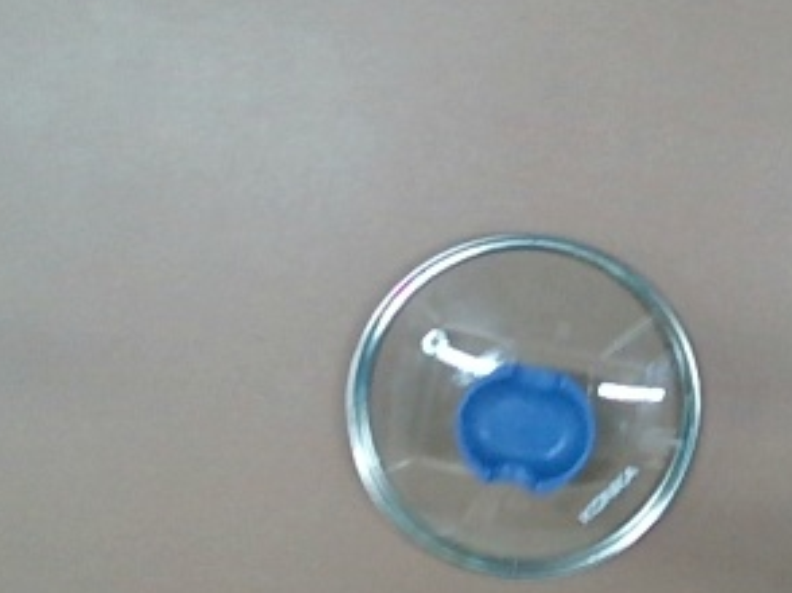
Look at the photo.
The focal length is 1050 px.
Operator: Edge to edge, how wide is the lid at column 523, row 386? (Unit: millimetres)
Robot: 175 mm
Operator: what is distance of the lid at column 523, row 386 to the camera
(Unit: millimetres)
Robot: 468 mm
